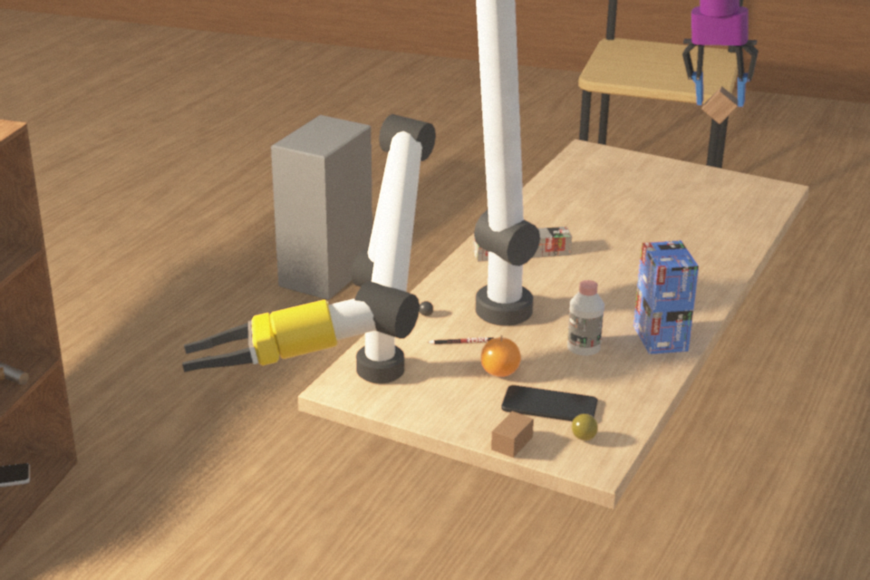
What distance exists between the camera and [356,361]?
213.4 cm

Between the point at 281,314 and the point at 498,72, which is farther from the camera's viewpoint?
the point at 498,72

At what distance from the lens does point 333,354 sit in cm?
343.9

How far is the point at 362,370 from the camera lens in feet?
6.97

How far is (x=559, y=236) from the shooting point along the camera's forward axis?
8.171 feet

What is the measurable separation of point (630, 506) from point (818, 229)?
1540mm

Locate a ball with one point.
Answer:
(584,427)

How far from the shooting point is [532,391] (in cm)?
209.7

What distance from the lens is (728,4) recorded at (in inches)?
92.92

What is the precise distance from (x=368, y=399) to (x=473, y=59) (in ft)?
11.39

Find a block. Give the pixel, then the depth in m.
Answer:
[720,105], 2.486 m

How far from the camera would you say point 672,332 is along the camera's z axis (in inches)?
86.48

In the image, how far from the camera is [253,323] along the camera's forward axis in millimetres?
1714

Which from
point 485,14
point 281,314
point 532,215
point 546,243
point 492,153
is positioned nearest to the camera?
point 281,314

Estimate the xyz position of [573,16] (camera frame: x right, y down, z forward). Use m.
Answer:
(0.534, -1.057, 5.173)

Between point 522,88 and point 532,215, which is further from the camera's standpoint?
point 522,88

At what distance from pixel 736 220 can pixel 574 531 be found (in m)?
0.74

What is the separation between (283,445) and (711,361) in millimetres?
1128

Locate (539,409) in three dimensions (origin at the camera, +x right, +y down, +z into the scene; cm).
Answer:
(16.1, 18.3, 205.6)
